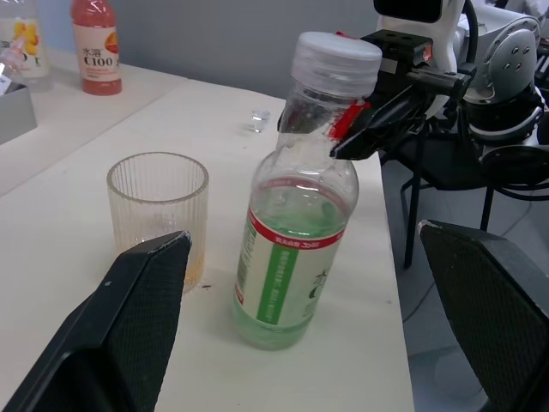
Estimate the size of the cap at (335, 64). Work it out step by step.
Actual size ≈ 3.8 cm
Edges: (294, 55), (377, 74)
Apparent size = √((377 − 294)² + (74 − 55)²) = 85 px
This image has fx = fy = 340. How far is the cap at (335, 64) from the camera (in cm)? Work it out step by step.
Depth = focal length × actual size ÷ apparent size = 340 × 3.8 ÷ 85 = 15.2 cm
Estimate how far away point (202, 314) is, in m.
0.259
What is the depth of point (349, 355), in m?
0.247
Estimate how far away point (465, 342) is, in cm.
7.8
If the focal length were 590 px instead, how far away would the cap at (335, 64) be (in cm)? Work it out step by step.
Depth = focal length × actual size ÷ apparent size = 590 × 3.8 ÷ 85 = 26.4 cm
